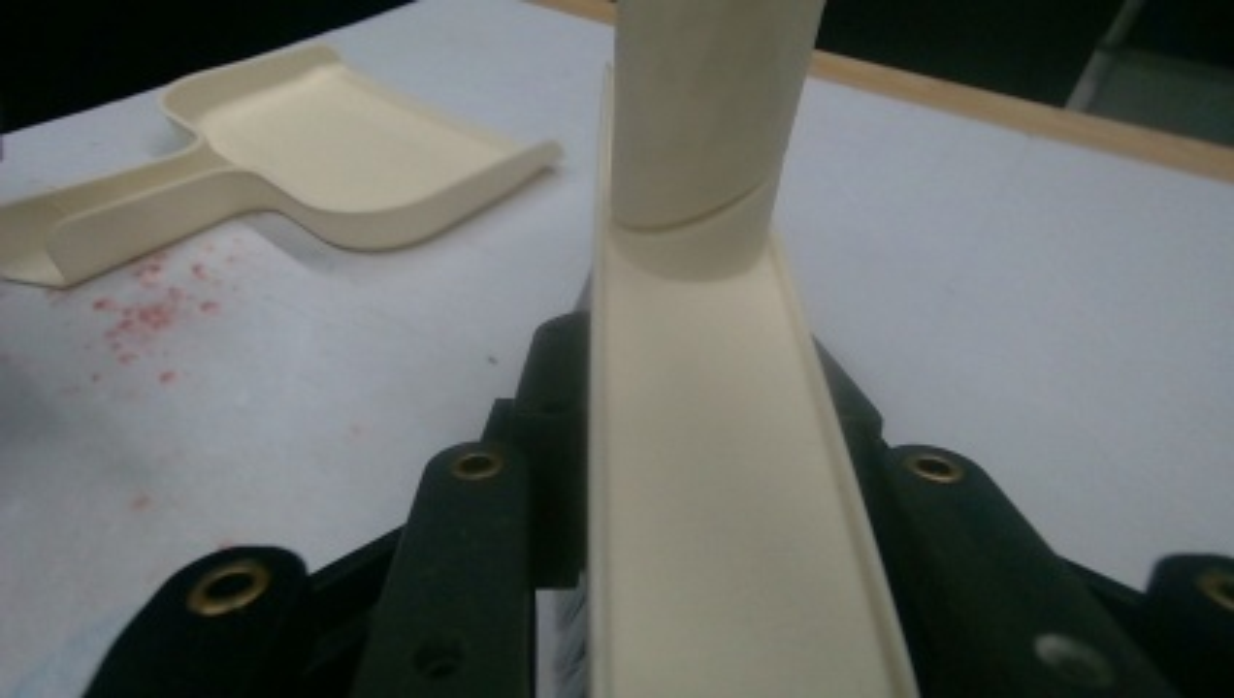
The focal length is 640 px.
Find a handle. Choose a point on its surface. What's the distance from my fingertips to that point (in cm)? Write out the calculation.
Where the fingertips would meet: pixel (666, 385), depth ≈ 11.2 cm
Handle: pixel (82, 228), depth ≈ 21.1 cm
Ahead = object depth - fingertip depth = 21.1 - 11.2 = 9.9 cm
Right of the fingertips ≈ -18.8 cm
Down from the fingertips ≈ -4.7 cm
Straight-line distance = √(ahead² + right² + down²) = √(9.9² + (-18.8)² + (-4.7)²) = 21.8 cm
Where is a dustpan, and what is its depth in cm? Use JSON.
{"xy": [318, 149], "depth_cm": 28.8}
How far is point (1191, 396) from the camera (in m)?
0.188
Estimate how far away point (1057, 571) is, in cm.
5.7
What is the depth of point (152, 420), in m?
0.177
